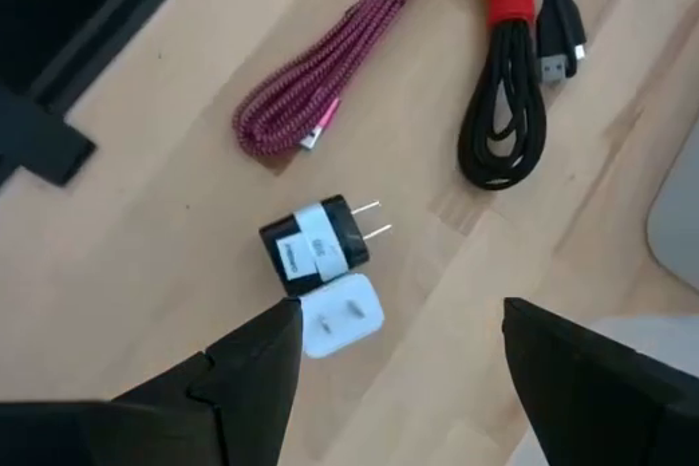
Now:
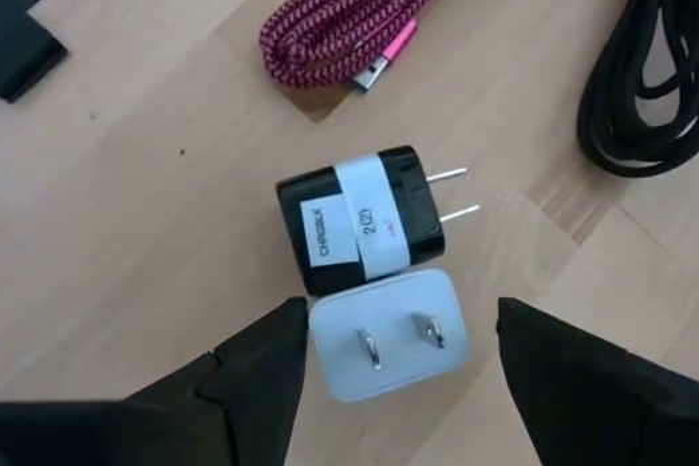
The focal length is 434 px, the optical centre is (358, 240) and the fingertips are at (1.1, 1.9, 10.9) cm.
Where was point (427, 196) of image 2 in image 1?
[353, 225]
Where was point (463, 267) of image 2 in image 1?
[385, 264]
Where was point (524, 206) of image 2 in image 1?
[425, 217]
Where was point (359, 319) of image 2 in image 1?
[318, 308]
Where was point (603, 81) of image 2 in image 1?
[468, 127]
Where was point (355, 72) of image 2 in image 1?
[300, 139]
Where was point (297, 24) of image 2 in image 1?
[257, 114]
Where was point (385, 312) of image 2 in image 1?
[333, 302]
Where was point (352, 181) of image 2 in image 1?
[306, 222]
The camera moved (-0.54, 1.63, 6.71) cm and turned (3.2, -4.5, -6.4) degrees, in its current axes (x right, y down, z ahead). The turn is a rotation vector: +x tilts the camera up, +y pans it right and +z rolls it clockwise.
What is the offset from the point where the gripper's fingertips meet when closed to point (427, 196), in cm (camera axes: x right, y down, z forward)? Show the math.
Match in image 1: (353, 225)
Lens distortion: small
Without the rotation = (353, 225) rotated by (-3.2, 4.5, 6.4) degrees = (387, 251)
Disparity in y = 251 - 196 = 55 px
Pixels from centre = 251 - 240 = 11 px
Depth = (focal length * move down - pixels from centre * move ahead) / disparity = (434 * 1.63 - 11 * 6.71) / 55 = (707.42 - 73.81) / 55 = 633.61 / 55 = 11.5 cm
Right of the camera = (x - centre x) * depth / focal length = (427 - 358) * 11.5 / 434 = 1.8 cm
Down from the camera = (y - centre y) * depth / focal length = (196 - 240) * 11.5 / 434 = -1.2 cm
From the fingertips = (right, down, depth) - fingertips = (1.8, -1.2, 11.5) - (1.1, 1.9, 10.9) = (0.7, -3.1, 0.6) cm
Is that point where the fingertips would close? no
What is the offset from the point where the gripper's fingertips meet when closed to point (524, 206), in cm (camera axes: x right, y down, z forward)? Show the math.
Match in image 1: (425, 217)
Lens distortion: small
Without the rotation = (425, 217) rotated by (-3.2, 4.5, 6.4) degrees = (461, 251)
Disparity in x = 461 - 524 = -63 px
Pixels from centre = 461 - 358 = 103 px
Depth = (focal length * move right - pixels from centre * move ahead) / disparity = (434 * (-0.54) - 103 * 6.71) / (-63) = (-234.36 - 691.13) / (-63) = -925.49 / (-63) = 14.7 cm
Right of the camera = (x - centre x) * depth / focal length = (524 - 358) * 14.7 / 434 = 5.6 cm
Down from the camera = (y - centre y) * depth / focal length = (206 - 240) * 14.7 / 434 = -1.2 cm
From the fingertips = (right, down, depth) - fingertips = (5.6, -1.2, 14.7) - (1.1, 1.9, 10.9) = (4.5, -3.1, 3.8) cm
Is that point where the fingertips would close? no
